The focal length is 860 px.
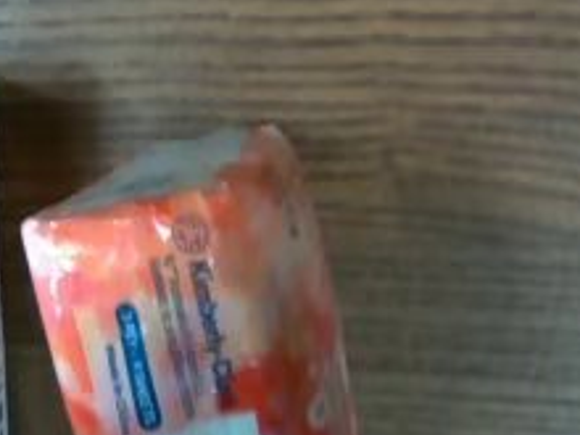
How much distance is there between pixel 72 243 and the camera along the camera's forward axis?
0.087m

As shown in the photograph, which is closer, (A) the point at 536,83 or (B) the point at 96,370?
(B) the point at 96,370

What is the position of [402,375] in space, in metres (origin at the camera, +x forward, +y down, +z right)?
(0.146, 0.027, 0.018)

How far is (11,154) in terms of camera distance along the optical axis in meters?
0.141

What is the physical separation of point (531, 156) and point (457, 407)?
0.043 meters

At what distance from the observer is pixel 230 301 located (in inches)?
3.47

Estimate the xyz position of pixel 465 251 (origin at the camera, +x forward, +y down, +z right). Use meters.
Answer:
(0.141, 0.006, 0.027)

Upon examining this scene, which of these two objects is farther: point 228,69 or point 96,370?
point 228,69

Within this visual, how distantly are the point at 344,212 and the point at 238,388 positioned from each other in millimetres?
56

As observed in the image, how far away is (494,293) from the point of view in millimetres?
142

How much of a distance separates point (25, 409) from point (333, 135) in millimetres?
75

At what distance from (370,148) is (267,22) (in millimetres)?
26

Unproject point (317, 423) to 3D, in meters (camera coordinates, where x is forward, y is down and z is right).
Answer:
(0.099, 0.024, 0.003)

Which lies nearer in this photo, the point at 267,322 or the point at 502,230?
the point at 267,322

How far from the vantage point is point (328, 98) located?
13.6cm

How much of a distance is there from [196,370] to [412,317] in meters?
0.062

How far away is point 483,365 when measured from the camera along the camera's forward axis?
14.5 cm

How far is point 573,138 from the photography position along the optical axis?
136mm

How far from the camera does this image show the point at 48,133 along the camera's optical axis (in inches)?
5.51

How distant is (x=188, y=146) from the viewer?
0.131 m

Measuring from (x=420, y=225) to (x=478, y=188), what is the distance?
1.1 cm
